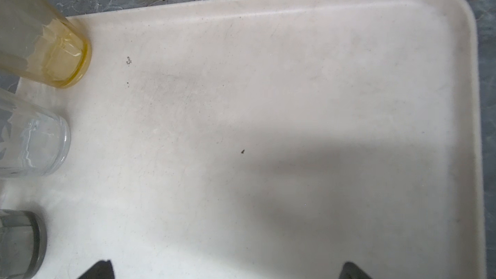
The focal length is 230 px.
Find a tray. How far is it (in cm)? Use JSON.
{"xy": [273, 121], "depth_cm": 16.8}
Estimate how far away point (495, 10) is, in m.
0.14
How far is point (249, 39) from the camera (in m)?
0.19
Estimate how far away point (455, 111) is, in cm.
13.5
